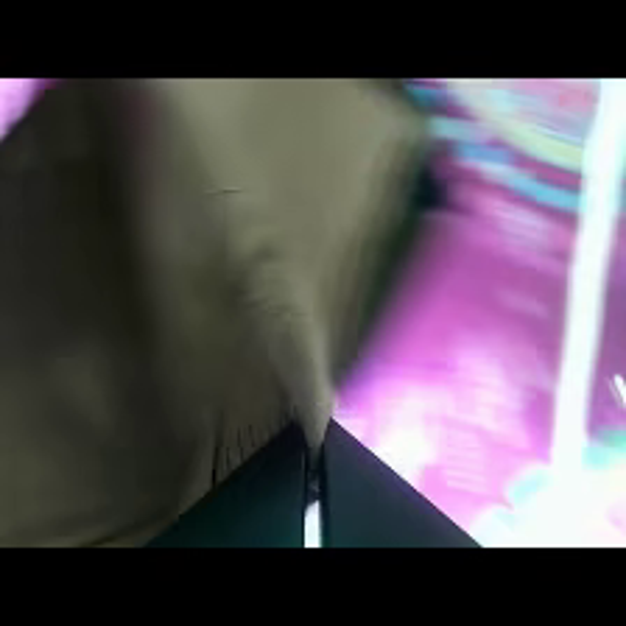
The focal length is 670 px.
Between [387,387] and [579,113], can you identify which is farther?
[579,113]

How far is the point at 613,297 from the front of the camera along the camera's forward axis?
1.890ft

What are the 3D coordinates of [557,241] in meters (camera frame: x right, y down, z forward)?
(0.225, -0.070, 0.569)

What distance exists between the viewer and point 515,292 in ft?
1.758

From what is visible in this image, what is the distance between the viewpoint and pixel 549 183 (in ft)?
1.925

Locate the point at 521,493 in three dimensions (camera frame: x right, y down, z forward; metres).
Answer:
(0.165, 0.122, 0.484)

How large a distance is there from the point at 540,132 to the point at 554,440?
10.78 inches

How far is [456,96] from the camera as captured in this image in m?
0.580

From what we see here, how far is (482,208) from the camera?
547mm

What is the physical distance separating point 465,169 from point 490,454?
232mm

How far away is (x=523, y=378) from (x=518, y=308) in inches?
2.23

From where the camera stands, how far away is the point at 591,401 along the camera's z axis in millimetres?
532

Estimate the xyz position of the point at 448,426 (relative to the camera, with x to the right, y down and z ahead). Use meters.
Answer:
(0.111, 0.072, 0.474)

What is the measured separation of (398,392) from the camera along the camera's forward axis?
46.4 centimetres

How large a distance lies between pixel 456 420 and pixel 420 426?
3.2cm

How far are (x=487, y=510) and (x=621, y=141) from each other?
39.0 centimetres

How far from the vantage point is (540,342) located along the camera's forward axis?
532 millimetres

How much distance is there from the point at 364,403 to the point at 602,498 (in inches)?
8.34

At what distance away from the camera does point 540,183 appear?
58.3cm
